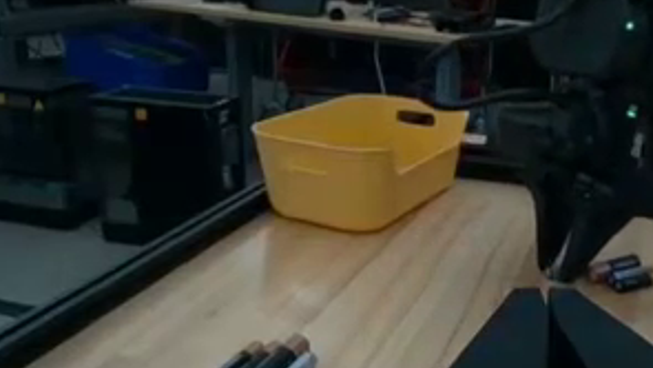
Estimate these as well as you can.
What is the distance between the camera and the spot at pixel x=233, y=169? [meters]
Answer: 2.72 meters
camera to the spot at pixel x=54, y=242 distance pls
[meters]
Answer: 2.74 meters
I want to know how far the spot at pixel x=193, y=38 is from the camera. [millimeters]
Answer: 3844 millimeters
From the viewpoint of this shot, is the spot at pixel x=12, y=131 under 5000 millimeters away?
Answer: yes
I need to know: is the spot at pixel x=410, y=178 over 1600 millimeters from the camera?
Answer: no
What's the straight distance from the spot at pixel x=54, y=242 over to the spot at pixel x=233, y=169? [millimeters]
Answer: 659 millimeters
